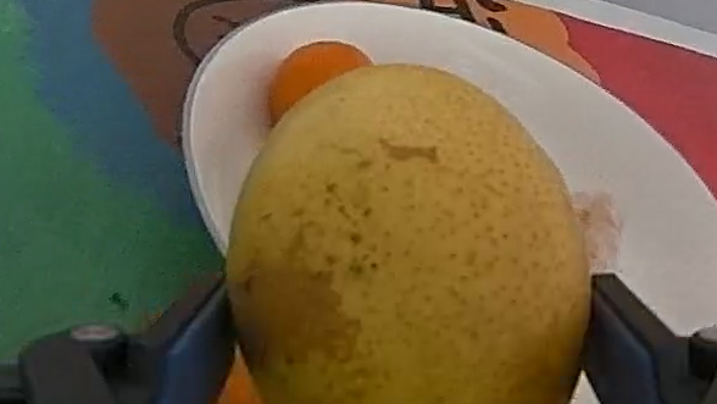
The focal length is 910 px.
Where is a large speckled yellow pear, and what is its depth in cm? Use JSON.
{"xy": [406, 252], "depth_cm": 11.8}
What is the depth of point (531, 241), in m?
0.124
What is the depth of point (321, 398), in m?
0.116
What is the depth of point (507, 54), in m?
0.370
